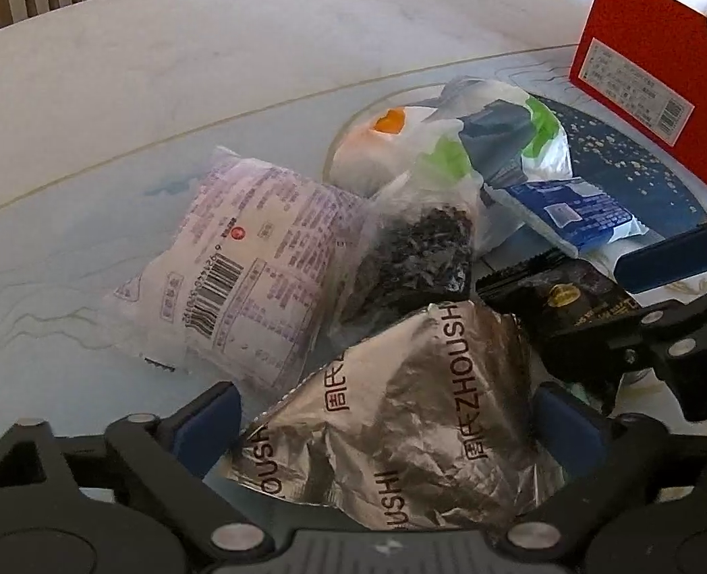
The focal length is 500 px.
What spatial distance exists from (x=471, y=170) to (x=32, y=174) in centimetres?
23.4

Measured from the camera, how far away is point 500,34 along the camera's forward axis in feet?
1.363

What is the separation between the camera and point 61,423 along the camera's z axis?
0.155 metres

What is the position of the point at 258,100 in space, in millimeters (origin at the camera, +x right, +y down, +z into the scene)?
(-60, -115, 293)

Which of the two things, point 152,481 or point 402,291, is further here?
point 402,291

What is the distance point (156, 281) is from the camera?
164 millimetres

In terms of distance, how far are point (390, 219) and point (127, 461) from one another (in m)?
0.138

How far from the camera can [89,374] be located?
16.8cm

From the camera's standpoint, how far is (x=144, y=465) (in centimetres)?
7.7

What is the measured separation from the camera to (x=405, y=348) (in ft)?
0.439

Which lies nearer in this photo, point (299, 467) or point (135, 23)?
point (299, 467)

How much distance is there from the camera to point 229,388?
0.432 feet

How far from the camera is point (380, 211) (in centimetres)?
19.3

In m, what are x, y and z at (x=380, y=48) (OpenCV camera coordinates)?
(0.018, -0.183, 0.358)

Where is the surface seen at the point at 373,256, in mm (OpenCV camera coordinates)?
(7, -11, 178)

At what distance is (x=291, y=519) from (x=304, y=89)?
0.257 metres

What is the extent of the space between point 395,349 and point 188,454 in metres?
0.061

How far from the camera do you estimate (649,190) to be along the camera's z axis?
0.913 feet

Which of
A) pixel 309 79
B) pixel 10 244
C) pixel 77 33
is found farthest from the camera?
pixel 77 33

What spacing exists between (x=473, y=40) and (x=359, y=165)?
0.257m

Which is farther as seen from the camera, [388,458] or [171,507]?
[388,458]

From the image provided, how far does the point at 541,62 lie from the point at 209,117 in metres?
0.285

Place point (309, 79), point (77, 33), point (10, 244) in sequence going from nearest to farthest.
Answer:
point (10, 244), point (309, 79), point (77, 33)
